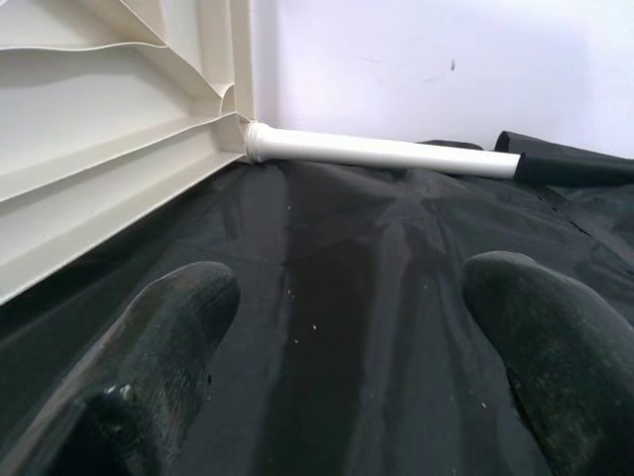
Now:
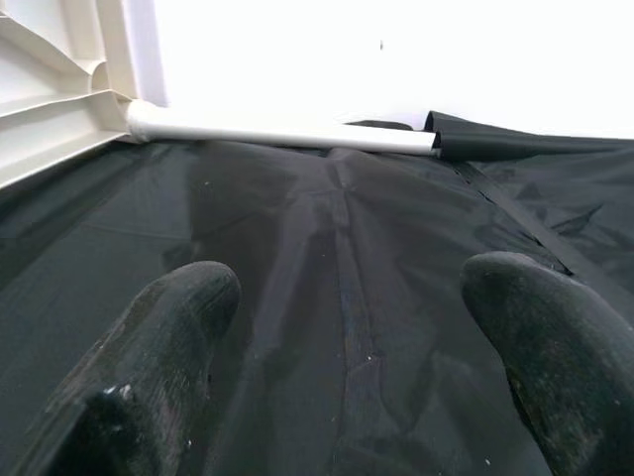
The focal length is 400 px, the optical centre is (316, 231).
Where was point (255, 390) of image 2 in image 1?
[377, 429]
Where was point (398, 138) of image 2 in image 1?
[478, 160]
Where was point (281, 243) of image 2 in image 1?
[378, 273]
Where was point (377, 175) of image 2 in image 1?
[462, 201]
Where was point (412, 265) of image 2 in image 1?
hidden
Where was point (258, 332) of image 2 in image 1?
[370, 368]
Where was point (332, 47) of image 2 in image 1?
[407, 65]
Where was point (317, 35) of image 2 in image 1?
[393, 54]
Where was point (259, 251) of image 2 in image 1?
[357, 281]
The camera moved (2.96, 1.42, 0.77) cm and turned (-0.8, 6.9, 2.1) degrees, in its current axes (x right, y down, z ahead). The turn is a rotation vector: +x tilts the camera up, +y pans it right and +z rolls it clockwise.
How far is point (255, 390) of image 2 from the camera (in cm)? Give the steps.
Same point in image 1: (377, 429)
Lens distortion: small
With the camera's turn undone = (377, 429) rotated by (0.8, -6.9, -2.1) degrees = (335, 418)
Shift in x = 335 - 255 = 80 px
Pixels from centre = 335 - 316 = 19 px
Depth = (focal length × move right - pixels from centre × move ahead) / shift = (400 × 2.96 - 19 × 0.77) / 80 = (1184 - 14.63) / 80 = 1169.37 / 80 = 14.6 cm
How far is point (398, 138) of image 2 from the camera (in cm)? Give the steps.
Same point in image 1: (478, 160)
Lens distortion: small
With the camera's turn undone = (478, 160) rotated by (0.8, -6.9, -2.1) degrees = (422, 152)
Shift in x = 422 - 398 = 24 px
Pixels from centre = 422 - 316 = 106 px
Depth = (focal length × move right - pixels from centre × move ahead) / shift = (400 × 2.96 - 106 × 0.77) / 24 = (1184 - 81.62) / 24 = 1102.38 / 24 = 45.9 cm
